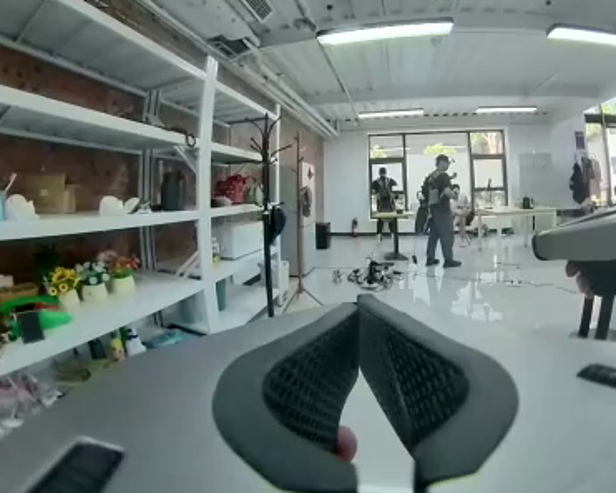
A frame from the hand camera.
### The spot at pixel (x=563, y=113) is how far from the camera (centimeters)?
338.1

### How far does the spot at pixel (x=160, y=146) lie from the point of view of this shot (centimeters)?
141.5

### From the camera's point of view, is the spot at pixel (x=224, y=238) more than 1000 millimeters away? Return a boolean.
True

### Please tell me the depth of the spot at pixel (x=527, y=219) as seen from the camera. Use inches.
155.4

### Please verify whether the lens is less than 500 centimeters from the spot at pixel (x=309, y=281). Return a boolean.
True

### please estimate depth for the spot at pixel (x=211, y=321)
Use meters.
1.623

